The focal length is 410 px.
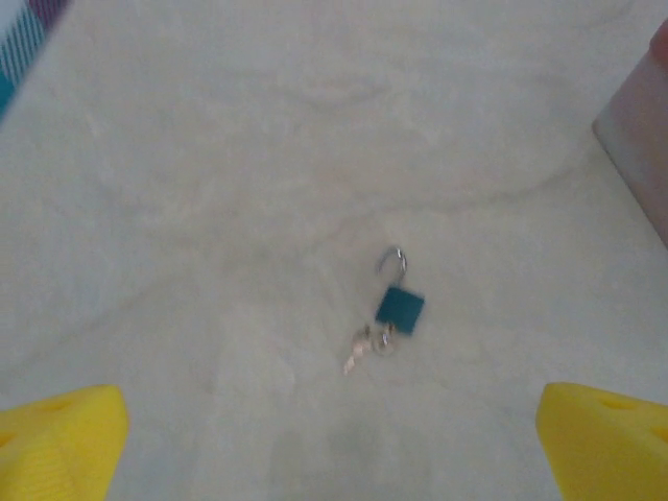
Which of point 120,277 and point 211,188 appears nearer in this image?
point 120,277

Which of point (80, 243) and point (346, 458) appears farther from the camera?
point (80, 243)

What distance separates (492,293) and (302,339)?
0.12 m

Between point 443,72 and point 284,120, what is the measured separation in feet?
0.46

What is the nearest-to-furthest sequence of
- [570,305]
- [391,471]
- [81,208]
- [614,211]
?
[391,471]
[570,305]
[614,211]
[81,208]

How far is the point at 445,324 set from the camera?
258mm

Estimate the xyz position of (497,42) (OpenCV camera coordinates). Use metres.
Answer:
(0.148, -0.183, 0.355)

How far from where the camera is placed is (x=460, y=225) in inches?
11.21

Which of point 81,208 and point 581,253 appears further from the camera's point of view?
point 81,208

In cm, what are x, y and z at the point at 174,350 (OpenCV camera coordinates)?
(-9.8, 6.3, 26.0)

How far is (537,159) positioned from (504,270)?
9.7cm

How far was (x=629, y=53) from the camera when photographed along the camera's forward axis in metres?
0.34

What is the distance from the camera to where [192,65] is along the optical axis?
0.37 metres

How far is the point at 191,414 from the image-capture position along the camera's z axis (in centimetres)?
24.4

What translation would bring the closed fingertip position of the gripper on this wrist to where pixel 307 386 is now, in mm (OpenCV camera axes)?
(-13, 46, 154)

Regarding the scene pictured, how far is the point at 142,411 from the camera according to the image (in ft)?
0.81

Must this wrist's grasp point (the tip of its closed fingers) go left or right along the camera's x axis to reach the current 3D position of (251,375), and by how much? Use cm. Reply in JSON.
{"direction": "left", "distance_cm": 4.8}

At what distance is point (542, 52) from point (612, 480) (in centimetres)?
37.2

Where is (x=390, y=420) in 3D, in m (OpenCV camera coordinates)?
(0.036, 0.097, 0.236)

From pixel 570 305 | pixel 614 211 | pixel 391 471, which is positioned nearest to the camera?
pixel 391 471

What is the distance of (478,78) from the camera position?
33.9 centimetres

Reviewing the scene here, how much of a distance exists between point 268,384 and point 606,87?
347mm

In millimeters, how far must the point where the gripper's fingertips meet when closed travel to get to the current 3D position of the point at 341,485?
161

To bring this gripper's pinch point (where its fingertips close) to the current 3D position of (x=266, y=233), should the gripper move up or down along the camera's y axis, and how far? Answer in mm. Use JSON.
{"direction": "up", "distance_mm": 48}

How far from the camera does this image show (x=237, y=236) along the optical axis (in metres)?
0.29

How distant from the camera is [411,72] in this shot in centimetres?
34.6

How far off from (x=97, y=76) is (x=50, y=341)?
0.794 feet
